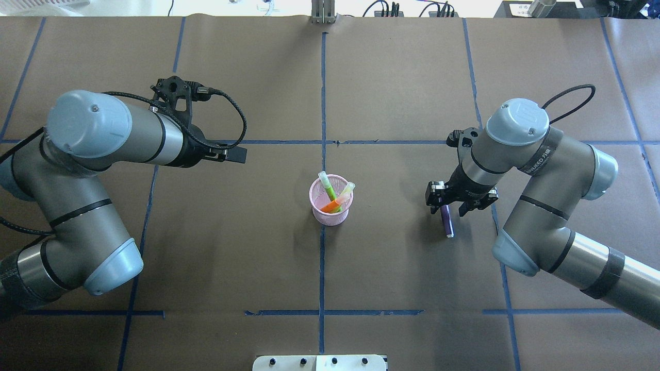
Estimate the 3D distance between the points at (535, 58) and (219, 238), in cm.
95.3
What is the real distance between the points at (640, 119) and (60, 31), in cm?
158.7
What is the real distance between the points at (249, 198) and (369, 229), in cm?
28.9
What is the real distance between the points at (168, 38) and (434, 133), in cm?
77.5
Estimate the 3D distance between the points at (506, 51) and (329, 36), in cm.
49.2
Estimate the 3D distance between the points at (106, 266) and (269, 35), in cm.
77.8
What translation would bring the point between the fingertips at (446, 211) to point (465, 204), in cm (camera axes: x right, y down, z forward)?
3.5, -1.7, -2.6
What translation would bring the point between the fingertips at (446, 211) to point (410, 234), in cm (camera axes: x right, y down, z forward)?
-8.1, 5.1, 0.0
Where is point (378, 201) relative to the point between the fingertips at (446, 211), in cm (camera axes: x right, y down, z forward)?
-15.1, -2.1, 2.8
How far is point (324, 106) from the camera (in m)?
0.933
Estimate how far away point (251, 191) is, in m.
0.854
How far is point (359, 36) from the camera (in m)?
1.020
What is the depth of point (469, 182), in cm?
66.3
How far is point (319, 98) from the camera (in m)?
0.941
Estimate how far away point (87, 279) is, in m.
0.456
